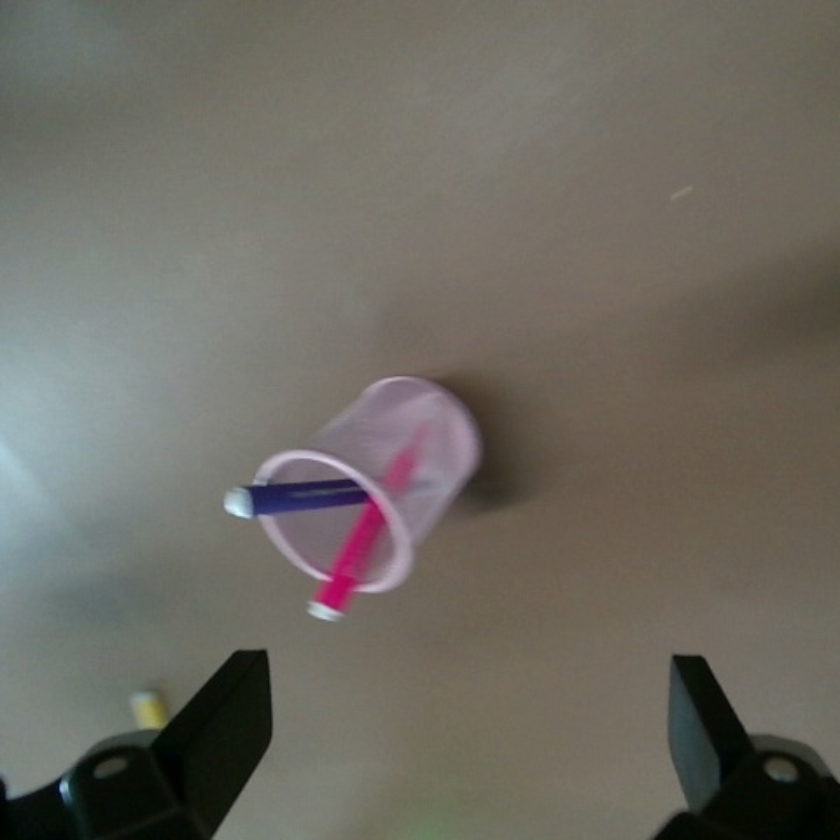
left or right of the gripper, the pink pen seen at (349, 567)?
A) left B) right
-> A) left
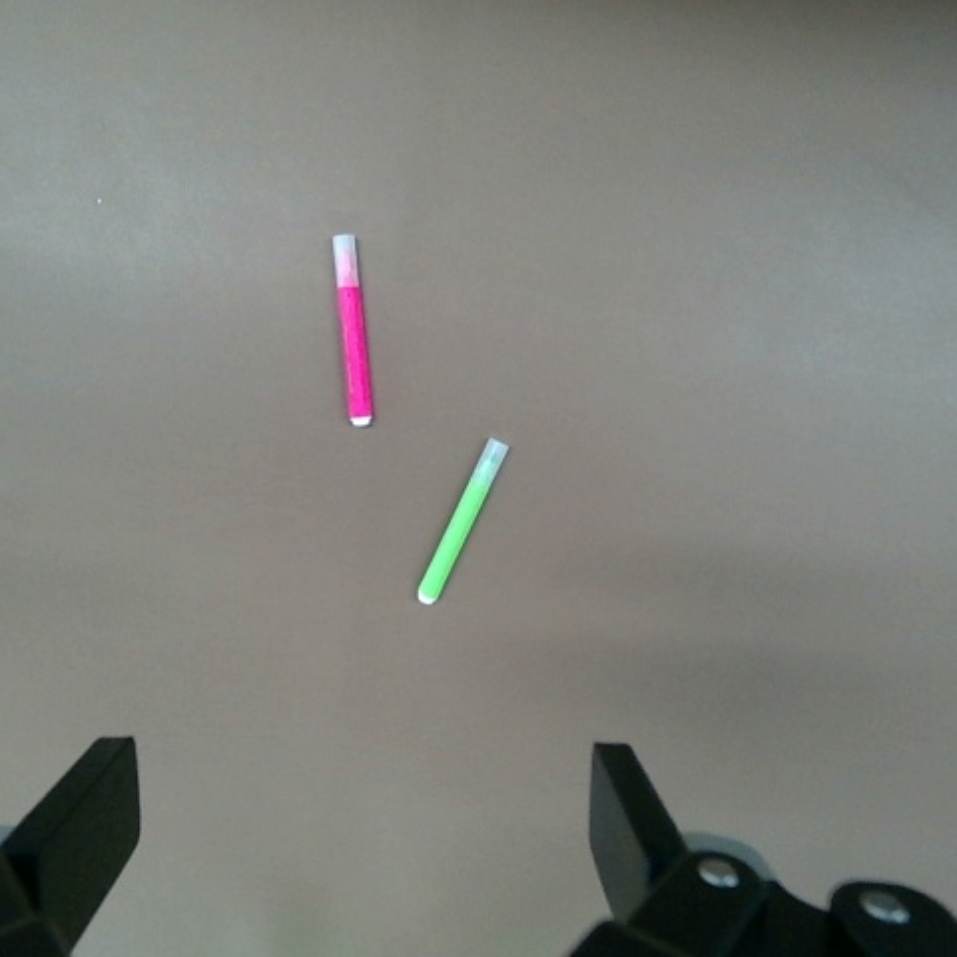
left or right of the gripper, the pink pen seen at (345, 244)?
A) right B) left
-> B) left
